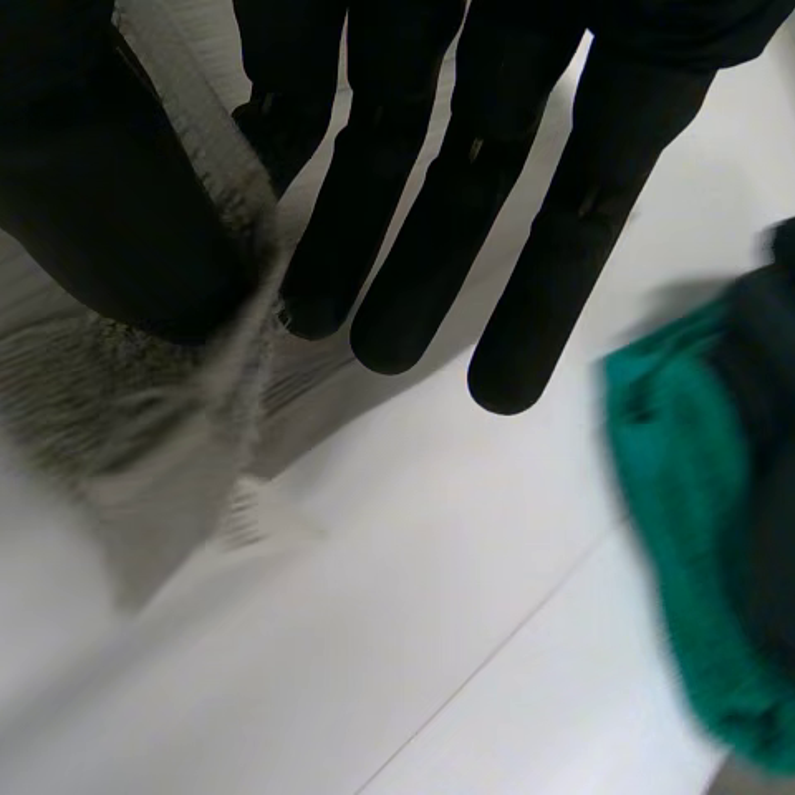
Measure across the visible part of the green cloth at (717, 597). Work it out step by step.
Real span: about 19.6 cm
Endpoints: (656, 331), (756, 762)
Apparent span = sqrt((756 - 656)^2 + (762 - 331)^2) = 442 px
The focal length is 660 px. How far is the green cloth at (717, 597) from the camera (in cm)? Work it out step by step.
Depth = focal length * real span / apparent span = 660 * 19.6 / 442 = 29.3 cm
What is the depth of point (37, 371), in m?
0.169
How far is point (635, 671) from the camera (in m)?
0.277
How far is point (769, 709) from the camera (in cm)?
27.7
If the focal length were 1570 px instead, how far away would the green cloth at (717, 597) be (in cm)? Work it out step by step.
Depth = focal length * real span / apparent span = 1570 * 19.6 / 442 = 69.6 cm
